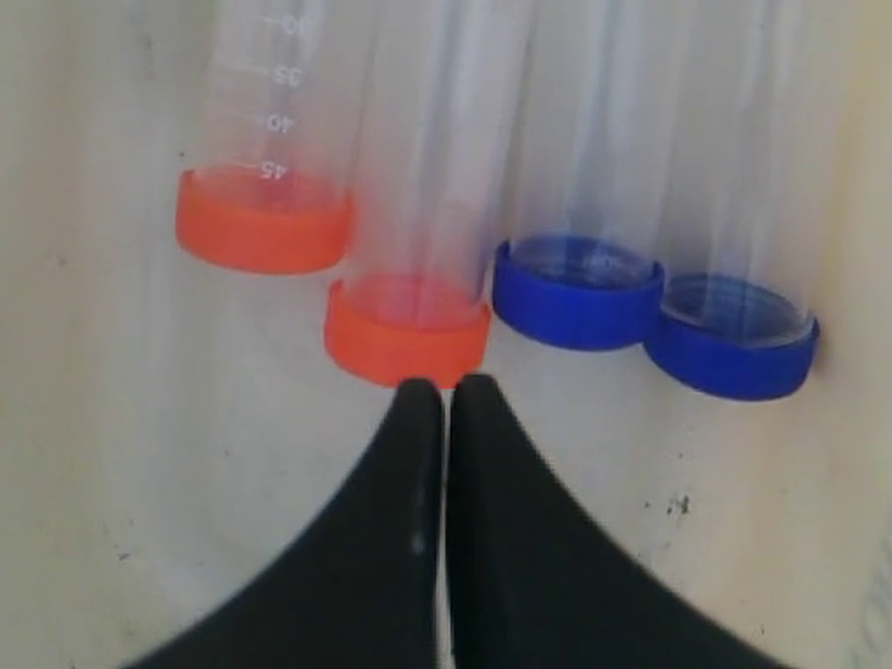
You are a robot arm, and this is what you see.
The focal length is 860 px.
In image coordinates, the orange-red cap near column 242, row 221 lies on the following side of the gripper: left.
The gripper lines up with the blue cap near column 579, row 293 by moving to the right.
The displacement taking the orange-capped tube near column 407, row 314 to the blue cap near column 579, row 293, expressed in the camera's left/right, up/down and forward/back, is 3.3 centimetres to the right, 0.5 centimetres up and 0.7 centimetres back.
